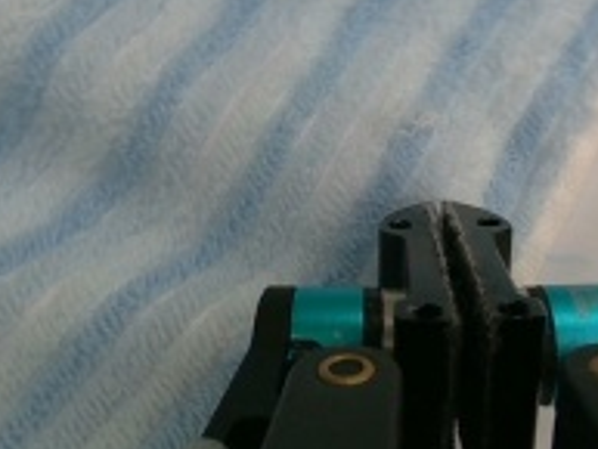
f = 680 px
1. Which one is farther, camera-wise: the surface at (x=125, y=326) or the surface at (x=379, y=401)?
Seen from the camera, of the surface at (x=125, y=326) and the surface at (x=379, y=401) the further one is the surface at (x=125, y=326).
2. Which one is farther, camera-wise: the surface at (x=553, y=4) or the surface at (x=79, y=370)?
Seen from the camera, of the surface at (x=553, y=4) and the surface at (x=79, y=370) the further one is the surface at (x=553, y=4).
3. Which one is farther, camera-wise: the towel at (x=23, y=178) or the surface at (x=444, y=267)?
Seen from the camera, of the towel at (x=23, y=178) and the surface at (x=444, y=267) the further one is the towel at (x=23, y=178).
4. What's the camera depth reading for the surface at (x=184, y=150)?
Measured from the camera, the surface at (x=184, y=150) is 11.7 centimetres away.
5. Determine the distance from the surface at (x=553, y=4) to the towel at (x=23, y=178).
The towel at (x=23, y=178) lies at a distance from the surface at (x=553, y=4) of about 10.4 centimetres.
6. Calculate the distance from the surface at (x=444, y=267) to the surface at (x=66, y=394).
Taking depth into account, the surface at (x=444, y=267) and the surface at (x=66, y=394) are 6.0 centimetres apart.
